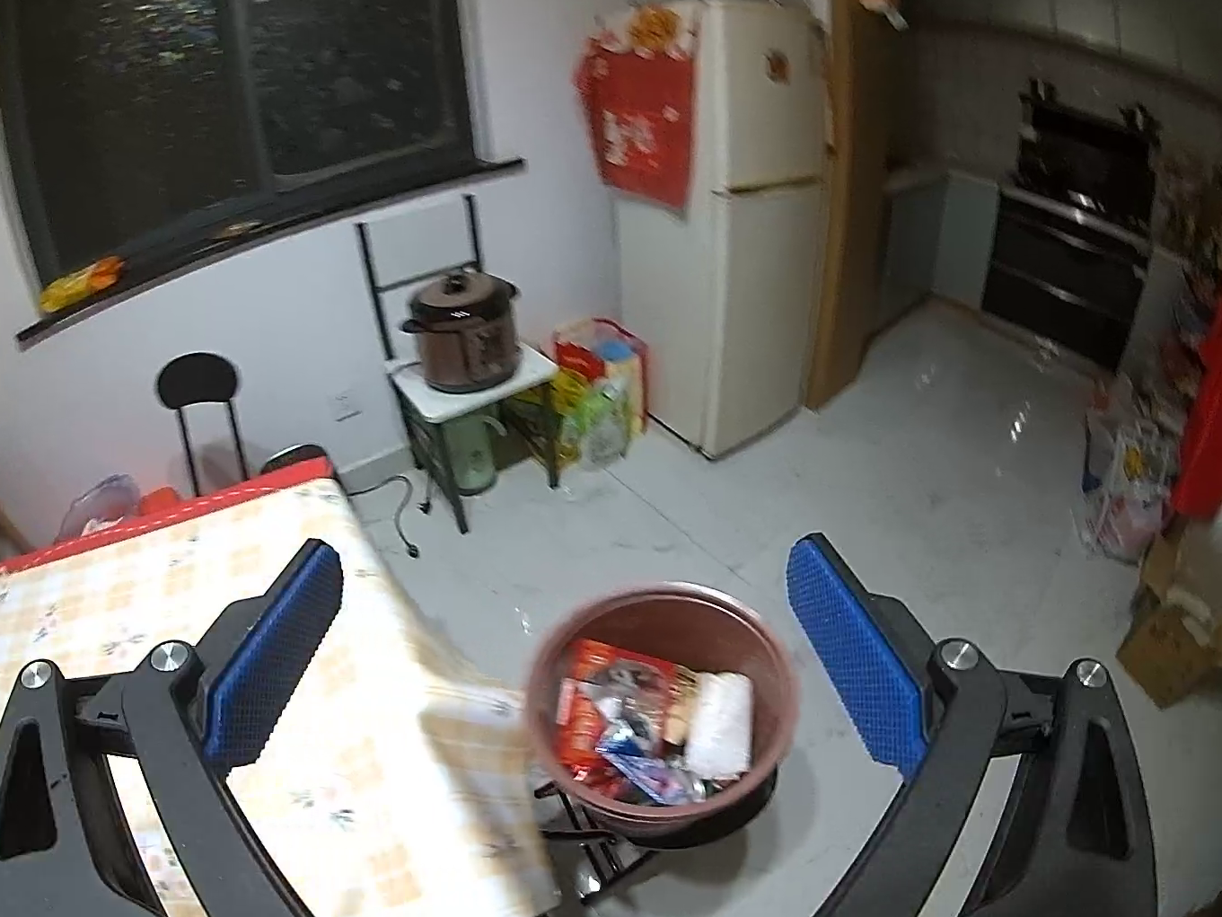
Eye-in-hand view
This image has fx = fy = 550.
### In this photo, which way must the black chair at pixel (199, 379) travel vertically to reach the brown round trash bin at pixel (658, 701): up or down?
down

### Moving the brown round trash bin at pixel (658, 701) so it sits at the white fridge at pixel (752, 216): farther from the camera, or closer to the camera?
farther

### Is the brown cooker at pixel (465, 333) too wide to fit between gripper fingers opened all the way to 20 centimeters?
Yes.

